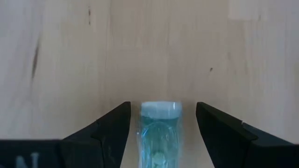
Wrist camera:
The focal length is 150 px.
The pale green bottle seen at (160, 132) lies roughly 0.7 in from the fingertips.
